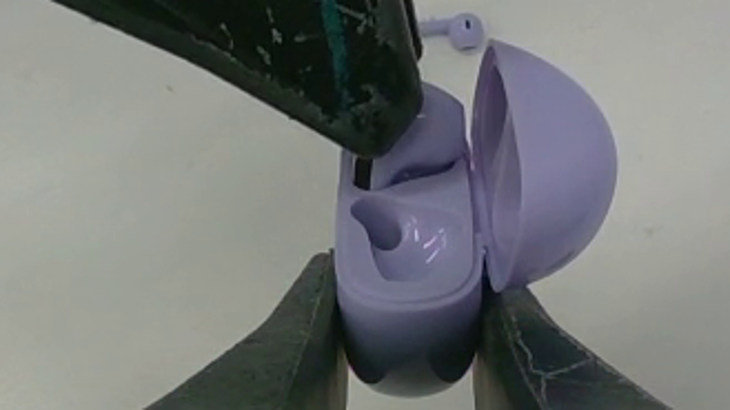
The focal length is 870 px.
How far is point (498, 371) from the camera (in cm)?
10.1
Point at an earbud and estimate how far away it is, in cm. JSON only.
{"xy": [462, 27], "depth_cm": 38.6}
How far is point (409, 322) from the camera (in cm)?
11.0
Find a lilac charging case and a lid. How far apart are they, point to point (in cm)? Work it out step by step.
Lilac charging case: at (449, 213), depth ≈ 11.9 cm
Lid: at (542, 138), depth ≈ 11.3 cm
Offset in the image plane ≈ 1.6 cm
Depth offset = 11.9 - 11.3 = 0.6 cm
Total distance = sqrt(offset in the image plane^2 + depth offset^2) = sqrt(1.6^2 + 0.6^2) = 1.7 cm
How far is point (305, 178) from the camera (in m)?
0.35
